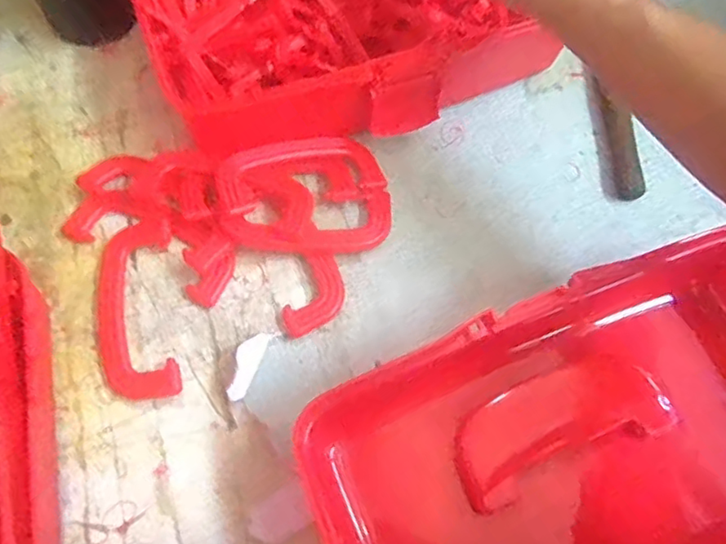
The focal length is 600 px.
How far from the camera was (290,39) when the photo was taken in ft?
1.545

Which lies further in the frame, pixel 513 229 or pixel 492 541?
pixel 513 229

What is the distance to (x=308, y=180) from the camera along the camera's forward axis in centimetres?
48.2

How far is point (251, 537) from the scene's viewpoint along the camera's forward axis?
0.394 metres

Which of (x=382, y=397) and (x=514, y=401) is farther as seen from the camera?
(x=514, y=401)

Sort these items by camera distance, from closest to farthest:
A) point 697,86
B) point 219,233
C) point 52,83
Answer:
point 697,86, point 219,233, point 52,83

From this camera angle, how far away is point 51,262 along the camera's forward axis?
459mm

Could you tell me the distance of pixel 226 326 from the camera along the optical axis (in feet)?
1.467

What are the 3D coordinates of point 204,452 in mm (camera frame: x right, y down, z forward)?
(-109, 124, 415)

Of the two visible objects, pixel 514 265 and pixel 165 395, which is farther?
pixel 514 265

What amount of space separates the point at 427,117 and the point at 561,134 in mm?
127

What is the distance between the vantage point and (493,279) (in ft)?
1.541

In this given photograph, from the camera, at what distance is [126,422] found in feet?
1.379

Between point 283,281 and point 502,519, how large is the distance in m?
0.229

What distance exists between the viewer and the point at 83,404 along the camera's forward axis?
42.1 cm

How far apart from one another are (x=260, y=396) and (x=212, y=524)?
0.088m

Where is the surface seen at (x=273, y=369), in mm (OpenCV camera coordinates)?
(-64, 71, 435)

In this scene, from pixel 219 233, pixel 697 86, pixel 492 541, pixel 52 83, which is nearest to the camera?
pixel 697 86

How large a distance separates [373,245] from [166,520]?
0.804 ft

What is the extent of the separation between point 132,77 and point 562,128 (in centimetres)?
37.9

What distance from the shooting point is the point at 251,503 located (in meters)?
0.397

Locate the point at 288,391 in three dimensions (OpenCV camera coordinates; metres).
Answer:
(-0.053, 0.085, 0.429)

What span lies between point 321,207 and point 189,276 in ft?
0.380
